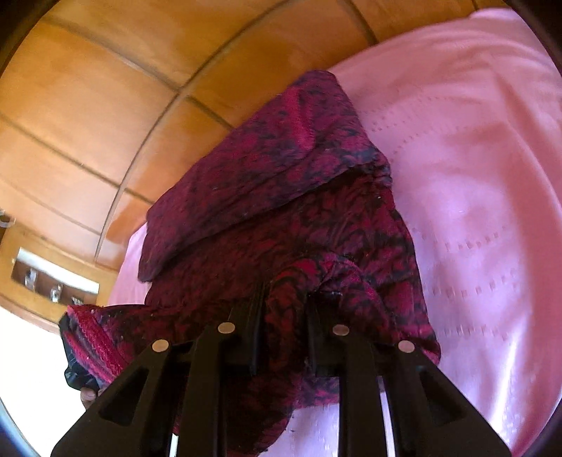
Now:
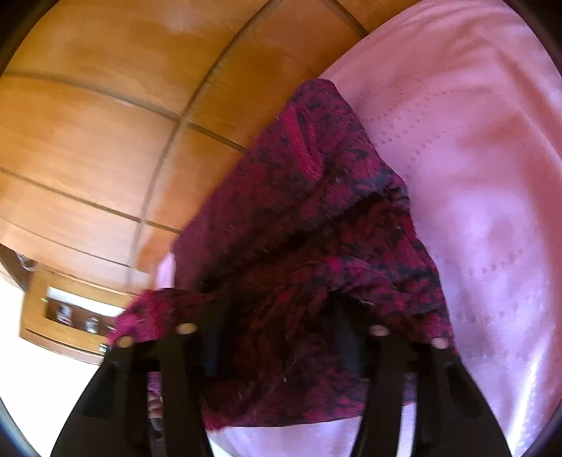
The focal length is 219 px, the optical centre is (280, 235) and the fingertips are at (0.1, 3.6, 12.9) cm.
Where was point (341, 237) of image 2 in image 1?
[323, 204]
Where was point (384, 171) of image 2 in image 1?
[372, 148]
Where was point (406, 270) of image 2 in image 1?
[382, 237]
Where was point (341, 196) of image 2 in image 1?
[329, 164]
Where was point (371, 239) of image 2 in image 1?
[352, 207]
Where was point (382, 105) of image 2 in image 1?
[378, 101]
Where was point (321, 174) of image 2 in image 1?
[312, 146]
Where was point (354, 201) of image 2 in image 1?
[340, 171]
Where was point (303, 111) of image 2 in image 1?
[303, 94]
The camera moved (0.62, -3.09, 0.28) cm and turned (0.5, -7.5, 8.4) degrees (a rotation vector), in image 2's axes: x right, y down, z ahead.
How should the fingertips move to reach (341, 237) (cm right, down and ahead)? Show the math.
In image 1: (323, 204)
Lens distortion: small
With the camera's turn undone = (323, 204) rotated by (-0.5, 7.5, -8.4) degrees = (348, 197)
Shift in y = 197 - 237 = -40 px
Pixels from centre = 197 - 235 = -38 px
Depth = (focal length × move down - pixels from centre × move ahead) / shift = (219 × (-3.09) - (-38) × 0.28) / (-40) = (-676.71 - (-10.64)) / (-40) = -666.07 / (-40) = 16.7 cm
Right of the camera ≈ 4.8 cm
Down from the camera ≈ 0.2 cm
Offset = (right, down, depth) - fingertips = (4.8, 0.2, 16.7) - (0.1, 3.6, 12.9) = (4.7, -3.4, 3.8) cm
If I closed now, would that point be between the fingertips? no
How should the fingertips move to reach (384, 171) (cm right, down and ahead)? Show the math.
In image 1: (372, 148)
Lens distortion: too large to triangulate
Depth ≈ 13.8 cm
Right of the camera ≈ 7.4 cm
Down from the camera ≈ -4.5 cm
Offset = (right, down, depth) - fingertips = (7.4, -4.5, 13.8) - (0.1, 3.6, 12.9) = (7.3, -8.1, 0.9) cm
If I closed now, would that point be between the fingertips? no
